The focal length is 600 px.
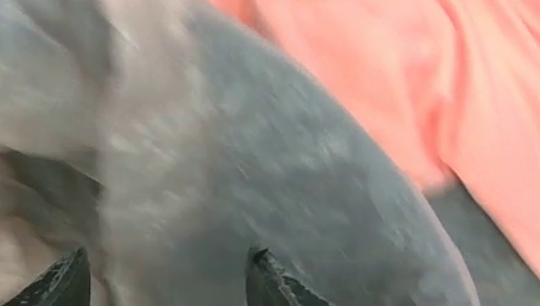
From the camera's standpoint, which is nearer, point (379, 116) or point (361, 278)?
point (361, 278)

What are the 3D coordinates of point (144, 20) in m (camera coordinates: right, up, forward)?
(-0.027, 0.028, 0.126)

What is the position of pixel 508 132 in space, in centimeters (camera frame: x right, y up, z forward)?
(15.9, 1.3, 43.9)

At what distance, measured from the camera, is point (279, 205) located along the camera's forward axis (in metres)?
0.138

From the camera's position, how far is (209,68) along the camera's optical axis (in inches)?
5.15

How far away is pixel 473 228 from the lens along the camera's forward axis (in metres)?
0.442

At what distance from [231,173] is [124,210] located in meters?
0.026

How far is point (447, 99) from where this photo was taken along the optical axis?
0.420 metres

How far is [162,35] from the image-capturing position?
128mm

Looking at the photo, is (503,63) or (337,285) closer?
(337,285)

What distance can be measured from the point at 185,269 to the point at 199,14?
60 mm

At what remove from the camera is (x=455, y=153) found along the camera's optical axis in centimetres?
43.0

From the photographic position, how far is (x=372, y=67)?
0.390m

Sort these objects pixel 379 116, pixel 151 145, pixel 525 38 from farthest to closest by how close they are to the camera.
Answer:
pixel 525 38
pixel 379 116
pixel 151 145

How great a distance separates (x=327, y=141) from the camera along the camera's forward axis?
0.442 feet

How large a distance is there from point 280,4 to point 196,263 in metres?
0.277

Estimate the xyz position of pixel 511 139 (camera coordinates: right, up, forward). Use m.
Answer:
(0.161, 0.008, 0.439)

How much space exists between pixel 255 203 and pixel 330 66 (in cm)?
26.3

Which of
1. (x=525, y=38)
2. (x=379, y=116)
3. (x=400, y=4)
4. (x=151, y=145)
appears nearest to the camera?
(x=151, y=145)

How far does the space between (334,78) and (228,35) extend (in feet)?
0.864

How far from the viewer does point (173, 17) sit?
0.129 metres

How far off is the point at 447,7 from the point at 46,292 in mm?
397

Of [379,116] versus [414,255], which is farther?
[379,116]
